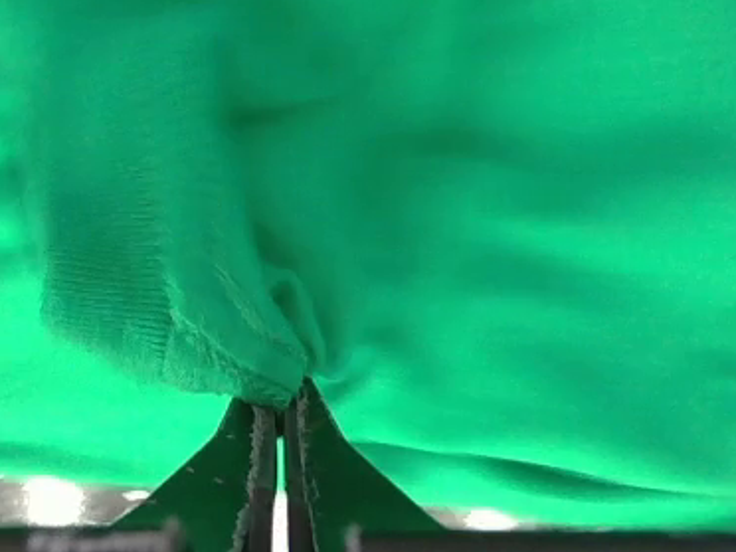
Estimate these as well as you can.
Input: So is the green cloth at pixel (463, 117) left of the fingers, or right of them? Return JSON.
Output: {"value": "right"}
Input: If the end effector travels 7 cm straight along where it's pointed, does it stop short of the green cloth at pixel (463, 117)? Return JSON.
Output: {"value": false}
